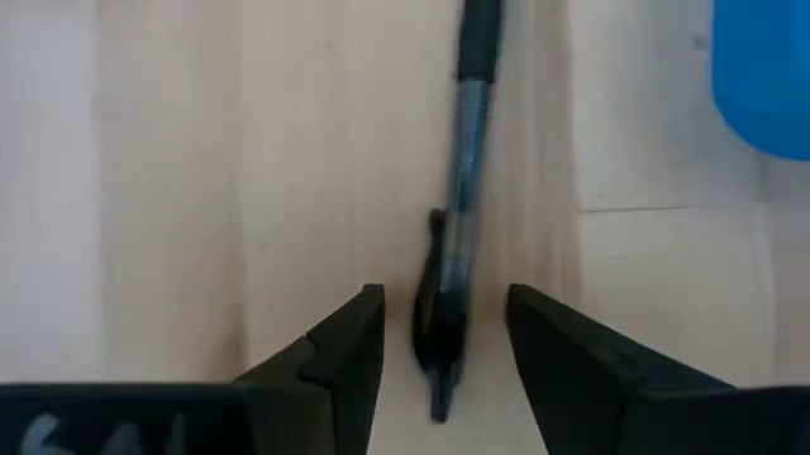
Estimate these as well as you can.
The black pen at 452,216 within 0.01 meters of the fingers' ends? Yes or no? No
